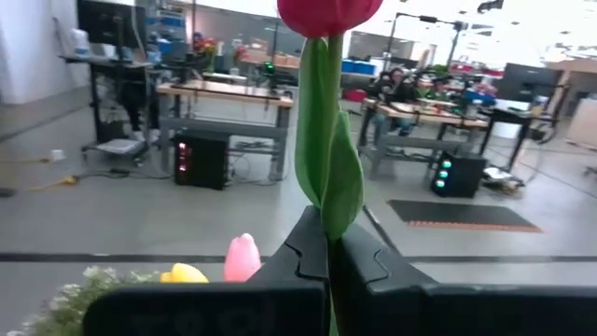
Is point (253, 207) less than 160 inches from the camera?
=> yes
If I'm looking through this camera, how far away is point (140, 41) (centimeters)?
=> ~278.2 centimeters
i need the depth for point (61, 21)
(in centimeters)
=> ~467.6 centimeters
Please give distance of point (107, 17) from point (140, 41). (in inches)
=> ~11.7 inches
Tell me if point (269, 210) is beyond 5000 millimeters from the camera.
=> no
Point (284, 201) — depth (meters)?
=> ~2.845 meters
